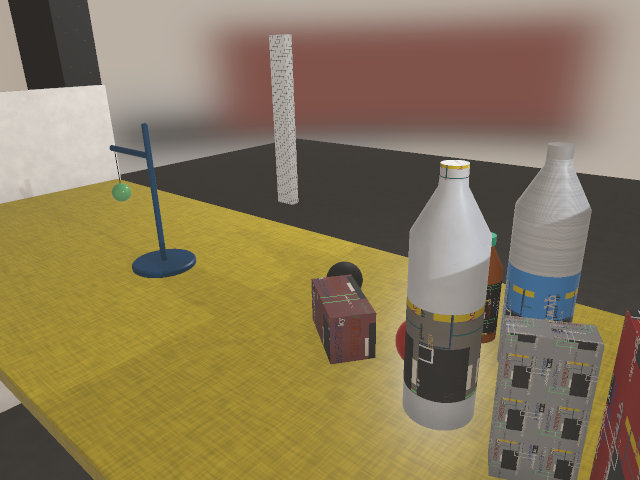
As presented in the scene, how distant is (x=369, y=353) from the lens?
728mm

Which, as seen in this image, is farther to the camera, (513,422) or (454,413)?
(454,413)

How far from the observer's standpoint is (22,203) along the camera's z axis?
155.9 centimetres

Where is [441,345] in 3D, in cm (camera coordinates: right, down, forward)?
(13.4, 11.6, 55.2)

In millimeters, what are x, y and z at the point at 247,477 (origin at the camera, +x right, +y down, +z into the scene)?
(-77, 254, 534)

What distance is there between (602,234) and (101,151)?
2904 millimetres

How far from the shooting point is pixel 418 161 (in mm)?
5278

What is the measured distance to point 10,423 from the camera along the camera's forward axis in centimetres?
164.9

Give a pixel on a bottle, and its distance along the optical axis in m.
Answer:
(548, 242), 0.605 m

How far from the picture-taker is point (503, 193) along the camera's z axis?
406.0cm

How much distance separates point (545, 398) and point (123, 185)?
91.5 centimetres

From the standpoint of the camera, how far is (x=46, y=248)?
1187 millimetres

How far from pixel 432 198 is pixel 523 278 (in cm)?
19.8

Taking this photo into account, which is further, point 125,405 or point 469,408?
point 125,405

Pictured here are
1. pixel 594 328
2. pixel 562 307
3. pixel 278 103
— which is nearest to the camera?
pixel 594 328

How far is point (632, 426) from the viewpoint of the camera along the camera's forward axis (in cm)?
39.1

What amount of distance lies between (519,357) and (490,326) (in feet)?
0.965

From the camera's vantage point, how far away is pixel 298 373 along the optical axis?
70.3 cm
